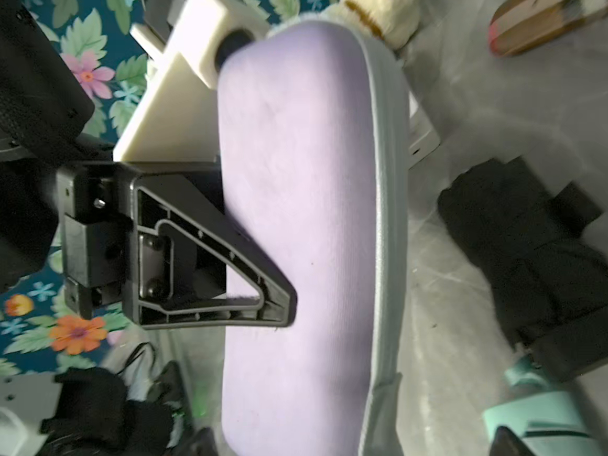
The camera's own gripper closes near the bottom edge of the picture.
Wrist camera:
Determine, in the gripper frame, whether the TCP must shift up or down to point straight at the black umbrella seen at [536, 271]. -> down
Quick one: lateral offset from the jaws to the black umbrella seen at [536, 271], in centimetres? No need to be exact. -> right: 12
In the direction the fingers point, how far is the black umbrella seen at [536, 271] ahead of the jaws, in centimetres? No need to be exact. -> 14
